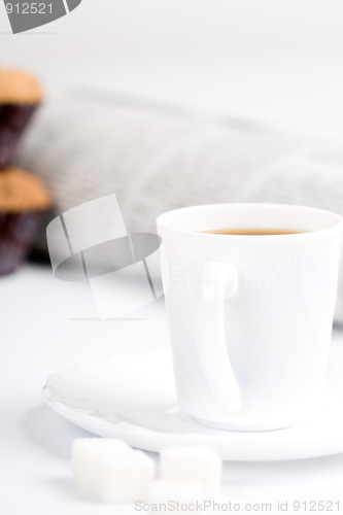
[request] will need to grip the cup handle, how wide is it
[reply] 10 millimeters
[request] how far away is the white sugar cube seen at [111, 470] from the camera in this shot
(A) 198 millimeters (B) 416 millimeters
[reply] B
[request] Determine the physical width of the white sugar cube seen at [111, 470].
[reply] 20 millimeters
